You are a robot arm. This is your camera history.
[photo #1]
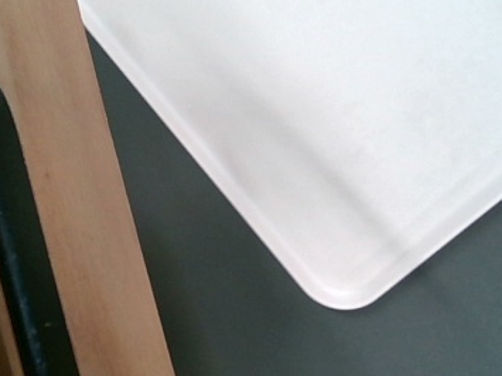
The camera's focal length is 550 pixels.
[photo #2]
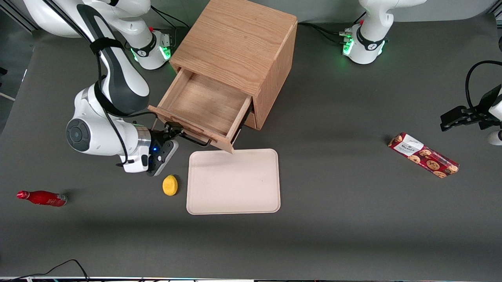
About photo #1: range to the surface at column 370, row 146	35.8 cm.
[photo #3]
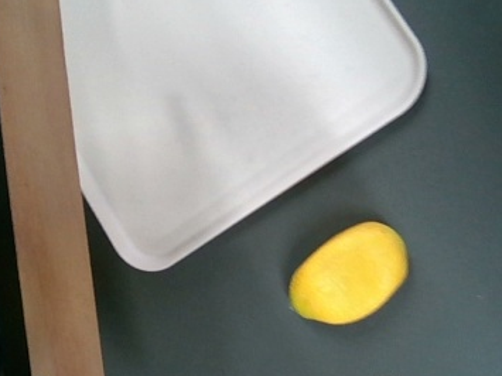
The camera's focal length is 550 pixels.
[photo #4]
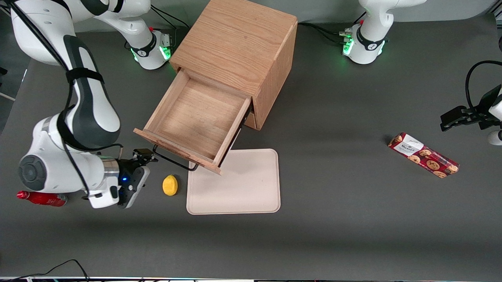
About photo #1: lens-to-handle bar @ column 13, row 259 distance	12.2 cm.
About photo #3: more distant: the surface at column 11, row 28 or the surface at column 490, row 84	The surface at column 490, row 84.
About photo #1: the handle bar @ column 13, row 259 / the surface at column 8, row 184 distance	1.8 cm.
